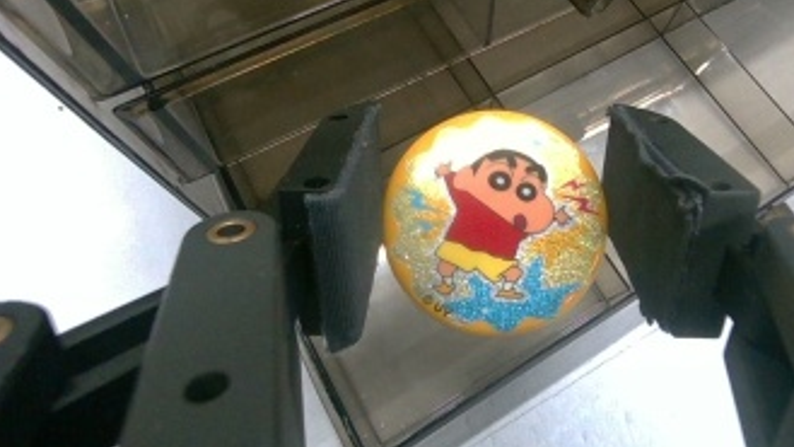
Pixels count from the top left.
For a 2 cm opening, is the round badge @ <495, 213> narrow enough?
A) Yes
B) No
B
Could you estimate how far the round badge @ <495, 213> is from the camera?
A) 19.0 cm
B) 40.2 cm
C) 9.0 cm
C
